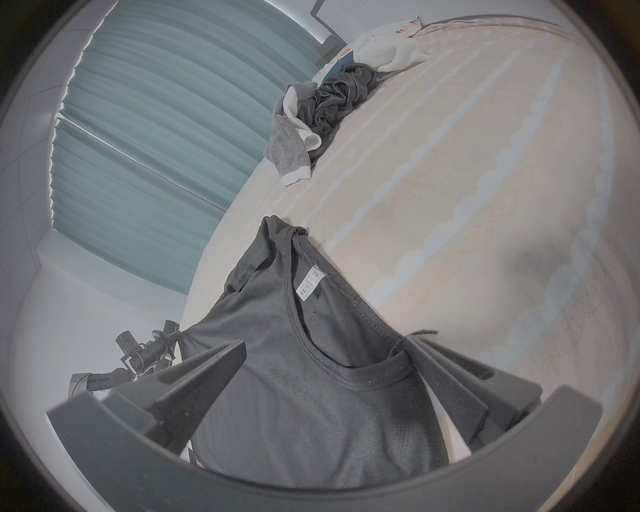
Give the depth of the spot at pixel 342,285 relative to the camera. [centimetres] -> 14.1
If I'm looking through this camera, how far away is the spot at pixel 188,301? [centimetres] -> 95.1
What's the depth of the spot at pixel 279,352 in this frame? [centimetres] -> 15.2
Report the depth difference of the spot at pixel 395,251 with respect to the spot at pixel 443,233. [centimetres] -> 2.3
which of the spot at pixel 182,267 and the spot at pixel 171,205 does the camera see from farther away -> spot at pixel 182,267
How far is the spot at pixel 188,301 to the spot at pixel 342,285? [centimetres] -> 122.6
